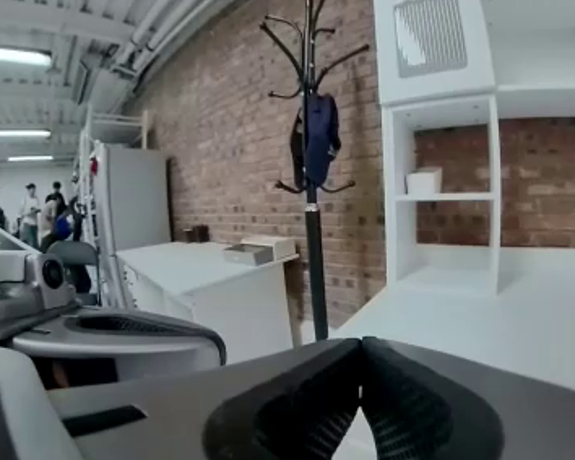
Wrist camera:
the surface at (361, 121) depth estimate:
982 millimeters
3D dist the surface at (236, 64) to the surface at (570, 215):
2030 millimeters
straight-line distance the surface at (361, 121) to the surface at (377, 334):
891 millimeters
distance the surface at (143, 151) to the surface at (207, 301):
1741 millimeters
